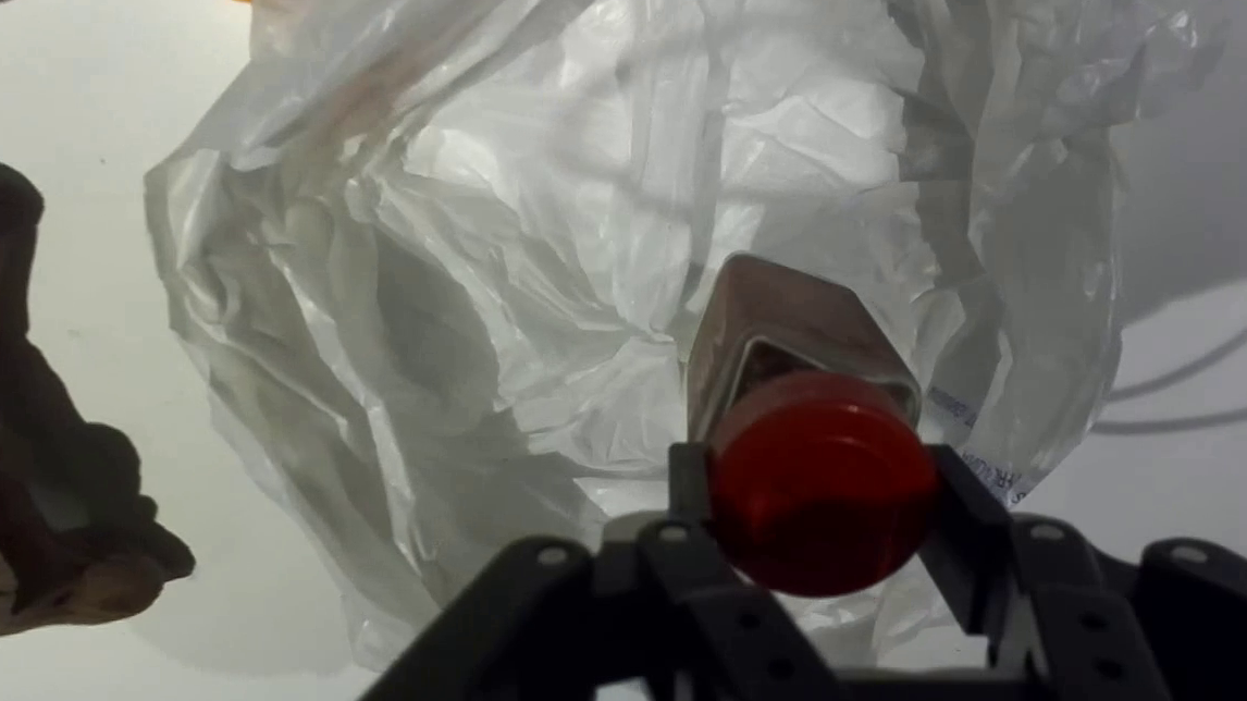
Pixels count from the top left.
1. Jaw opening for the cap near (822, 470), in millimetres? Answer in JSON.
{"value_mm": 42}
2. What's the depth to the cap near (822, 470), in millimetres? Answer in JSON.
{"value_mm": 144}
